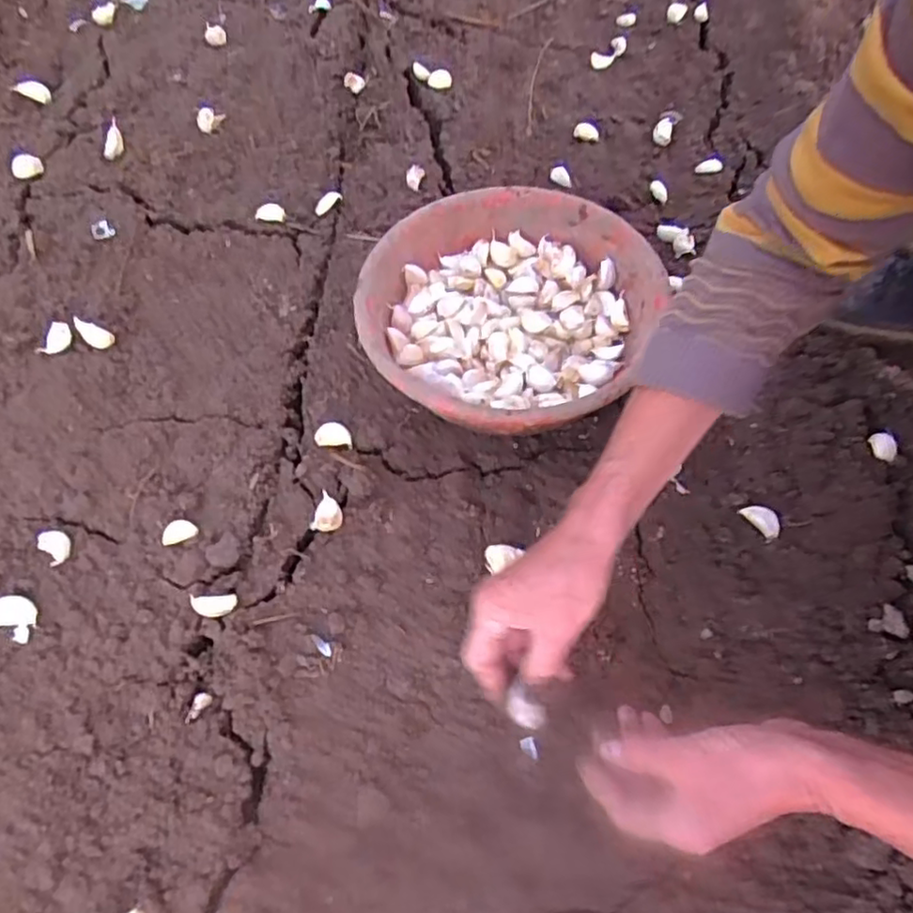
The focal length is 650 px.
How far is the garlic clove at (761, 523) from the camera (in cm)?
57.8
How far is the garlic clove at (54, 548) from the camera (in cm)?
54.4
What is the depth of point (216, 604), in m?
0.513
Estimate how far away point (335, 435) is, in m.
0.606
